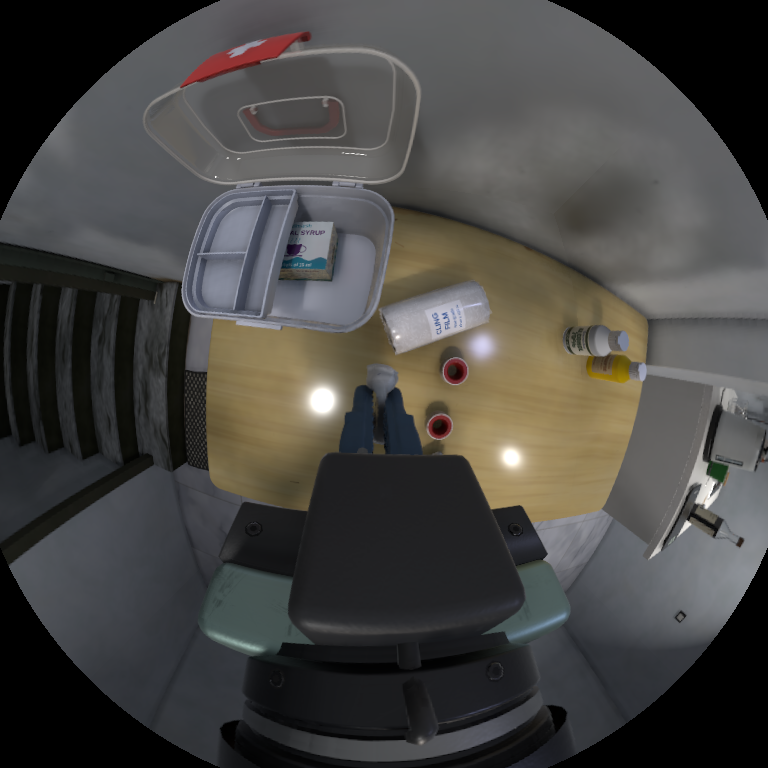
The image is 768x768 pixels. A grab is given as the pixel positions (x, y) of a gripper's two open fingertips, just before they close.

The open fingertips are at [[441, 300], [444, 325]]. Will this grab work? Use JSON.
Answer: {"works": false, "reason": "too_narrow"}

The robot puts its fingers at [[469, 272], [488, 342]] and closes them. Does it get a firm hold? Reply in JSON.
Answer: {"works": false, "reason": "off_balance"}

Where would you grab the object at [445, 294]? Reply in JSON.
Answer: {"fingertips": [[423, 284], [445, 346]]}

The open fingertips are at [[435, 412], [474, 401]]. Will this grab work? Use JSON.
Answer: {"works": false, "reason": "finger_hits_object"}

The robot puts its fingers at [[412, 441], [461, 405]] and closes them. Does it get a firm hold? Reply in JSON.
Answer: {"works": true}

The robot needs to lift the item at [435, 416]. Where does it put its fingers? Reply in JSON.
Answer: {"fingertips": [[421, 437], [452, 408]]}

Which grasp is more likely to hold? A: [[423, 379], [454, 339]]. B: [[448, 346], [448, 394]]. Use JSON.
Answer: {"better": "B", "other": "slips"}

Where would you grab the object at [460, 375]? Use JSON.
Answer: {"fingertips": [[445, 391], [456, 349]]}

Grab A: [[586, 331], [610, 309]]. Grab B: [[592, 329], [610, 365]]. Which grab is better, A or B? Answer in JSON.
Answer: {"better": "B", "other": "misses"}

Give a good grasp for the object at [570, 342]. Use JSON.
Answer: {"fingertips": [[603, 321], [605, 361]]}

